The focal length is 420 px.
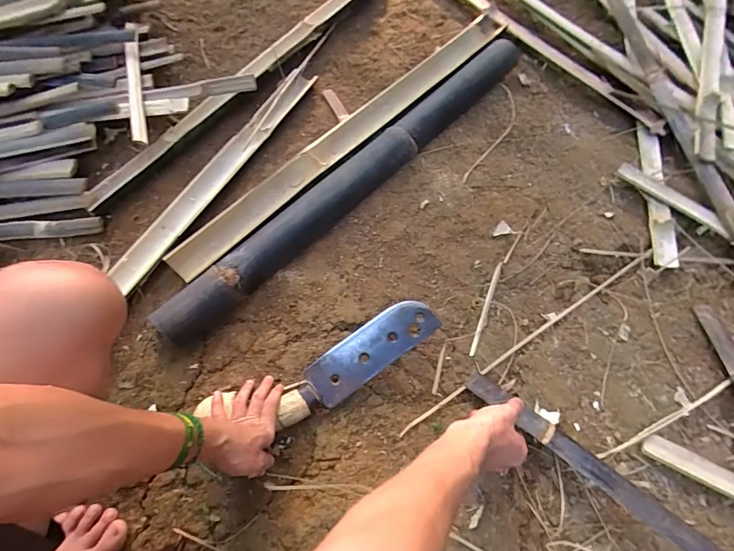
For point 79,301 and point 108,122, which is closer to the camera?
point 79,301

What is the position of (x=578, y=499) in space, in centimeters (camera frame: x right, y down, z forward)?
(29.0, 30.8, 57.1)

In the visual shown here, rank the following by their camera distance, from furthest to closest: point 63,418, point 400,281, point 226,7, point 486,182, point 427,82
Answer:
point 226,7 → point 427,82 → point 486,182 → point 400,281 → point 63,418

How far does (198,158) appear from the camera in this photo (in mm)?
816

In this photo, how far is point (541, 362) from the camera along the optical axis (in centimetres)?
65.3

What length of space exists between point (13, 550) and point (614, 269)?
84.3cm

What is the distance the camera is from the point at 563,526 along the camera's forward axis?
55.4 centimetres

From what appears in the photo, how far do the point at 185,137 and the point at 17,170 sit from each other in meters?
0.296

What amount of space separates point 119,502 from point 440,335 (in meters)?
0.521

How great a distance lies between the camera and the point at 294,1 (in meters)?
1.001

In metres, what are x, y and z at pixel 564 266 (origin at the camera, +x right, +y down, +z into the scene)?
(0.342, -0.016, 0.721)

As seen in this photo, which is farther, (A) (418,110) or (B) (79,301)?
(A) (418,110)

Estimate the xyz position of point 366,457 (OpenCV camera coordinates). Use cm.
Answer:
(0.0, 25.9, 58.9)

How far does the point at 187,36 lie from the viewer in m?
0.963

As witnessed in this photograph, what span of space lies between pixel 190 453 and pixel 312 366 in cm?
22.0

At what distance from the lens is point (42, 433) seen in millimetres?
282

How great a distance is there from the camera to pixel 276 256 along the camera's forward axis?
0.708m

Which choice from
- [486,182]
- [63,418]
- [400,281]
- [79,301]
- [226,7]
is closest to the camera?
[63,418]

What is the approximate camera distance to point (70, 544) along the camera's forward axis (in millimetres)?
546

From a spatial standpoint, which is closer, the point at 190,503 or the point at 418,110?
the point at 190,503

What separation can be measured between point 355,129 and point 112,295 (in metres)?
0.572

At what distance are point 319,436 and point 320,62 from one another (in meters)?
0.767

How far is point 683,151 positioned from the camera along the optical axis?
765mm
